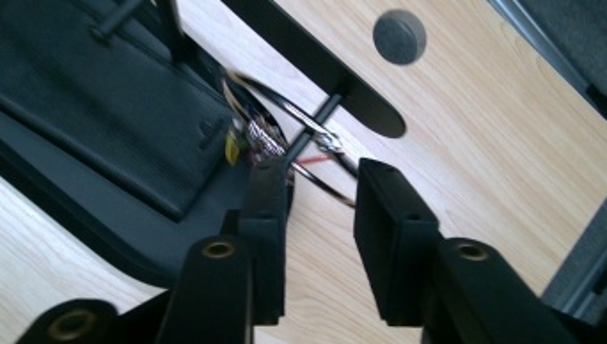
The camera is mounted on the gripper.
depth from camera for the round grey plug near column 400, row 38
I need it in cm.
The depth is 33.9 cm.
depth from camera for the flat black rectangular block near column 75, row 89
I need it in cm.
The depth is 28.2 cm.
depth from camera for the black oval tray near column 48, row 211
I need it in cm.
The depth is 27.4 cm.
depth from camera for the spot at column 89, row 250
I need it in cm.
The depth is 27.9 cm.
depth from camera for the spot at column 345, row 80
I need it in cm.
The depth is 12.4 cm.
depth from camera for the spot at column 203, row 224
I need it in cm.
The depth is 29.4 cm.
